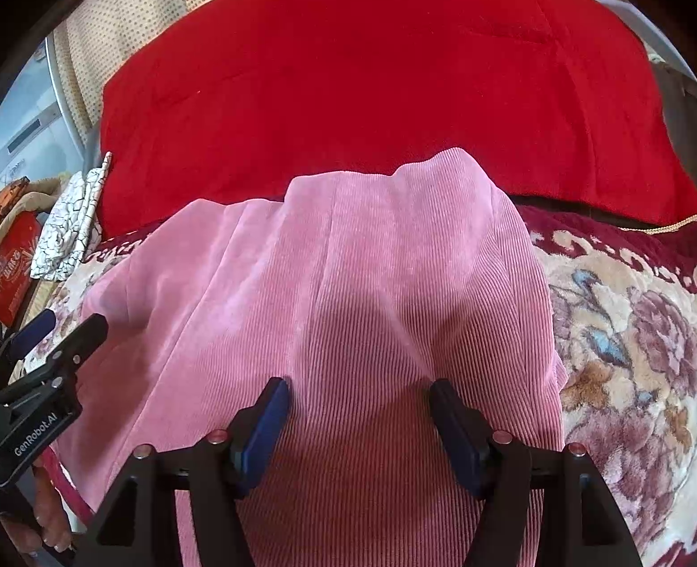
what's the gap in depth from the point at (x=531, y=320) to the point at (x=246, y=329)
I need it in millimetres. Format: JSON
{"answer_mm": 41}
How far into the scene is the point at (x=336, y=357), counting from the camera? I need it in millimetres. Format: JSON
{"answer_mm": 117}
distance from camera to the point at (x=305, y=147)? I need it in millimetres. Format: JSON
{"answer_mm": 348}
